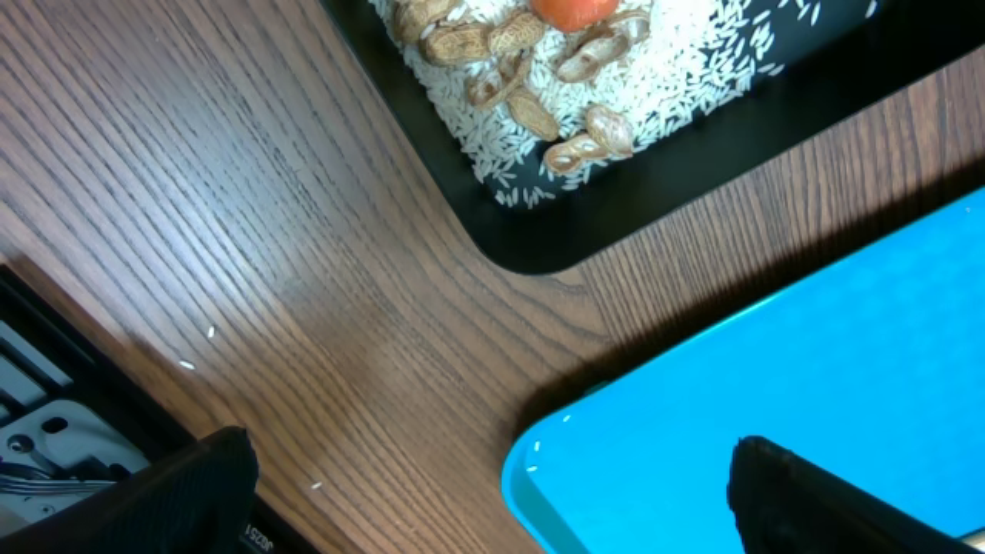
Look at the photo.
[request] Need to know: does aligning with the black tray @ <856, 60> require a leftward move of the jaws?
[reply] no
